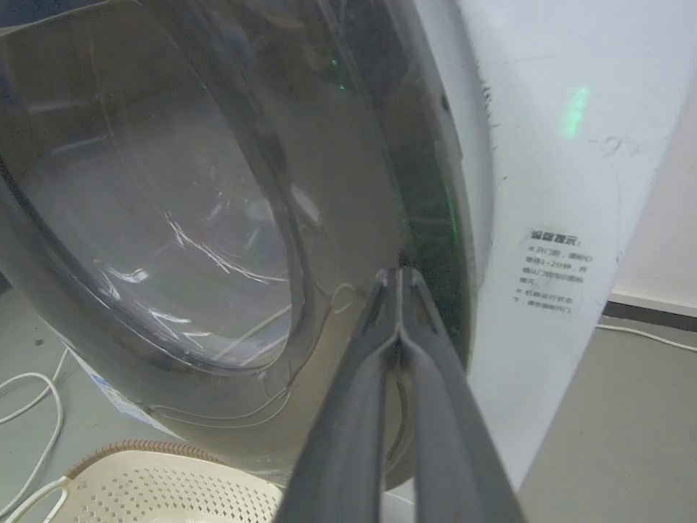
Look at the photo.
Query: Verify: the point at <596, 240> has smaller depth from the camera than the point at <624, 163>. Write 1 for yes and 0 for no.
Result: 0
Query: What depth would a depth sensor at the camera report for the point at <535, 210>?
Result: 6.2 inches
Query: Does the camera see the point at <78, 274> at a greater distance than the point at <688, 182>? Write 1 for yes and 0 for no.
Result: 0
